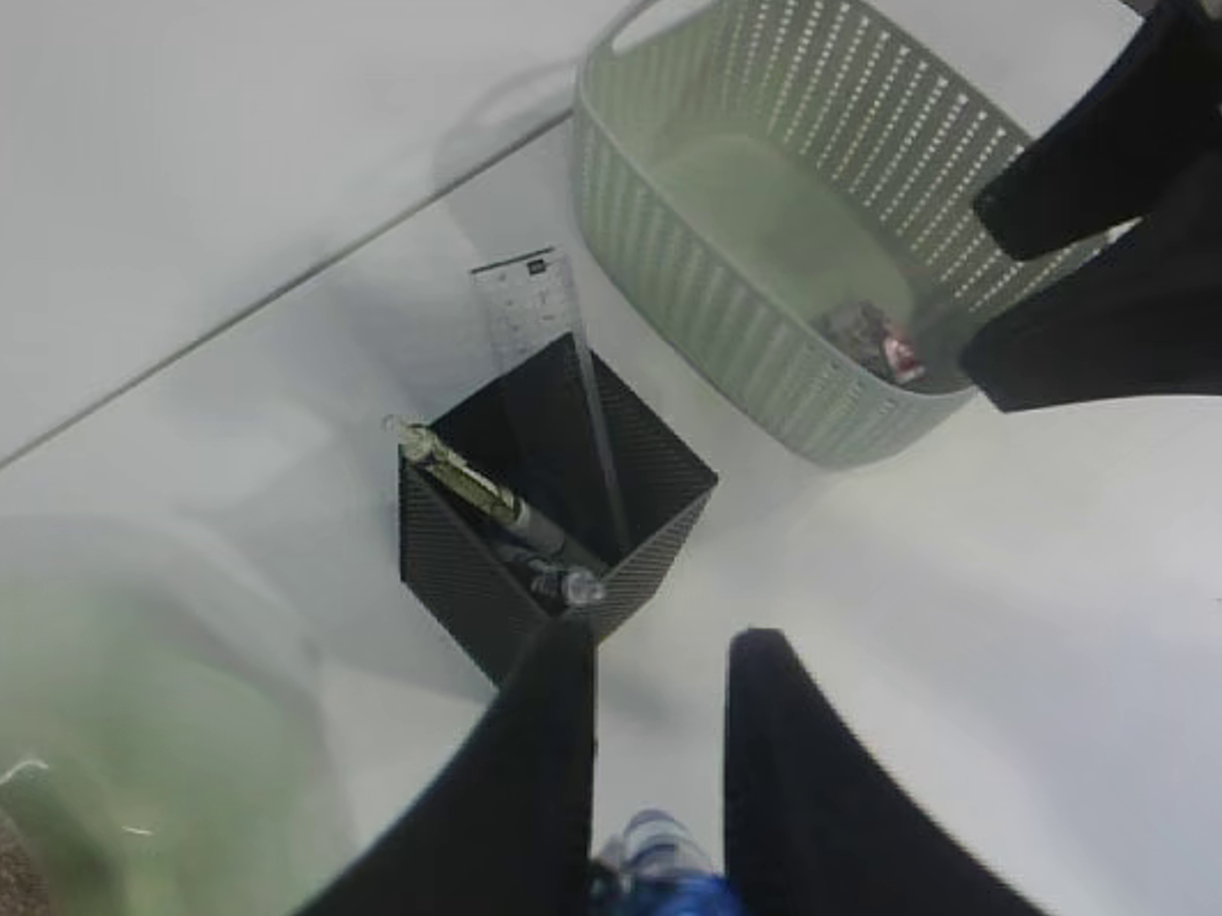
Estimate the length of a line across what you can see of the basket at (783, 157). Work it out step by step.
Actual size ≈ 17.3 cm
Edges: (675, 346), (927, 50)
Size in pixels = √((927 − 675)² + (346 − 50)²) = 389 px
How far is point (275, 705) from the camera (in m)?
0.404
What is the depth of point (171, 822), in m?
0.369
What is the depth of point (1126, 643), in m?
0.481
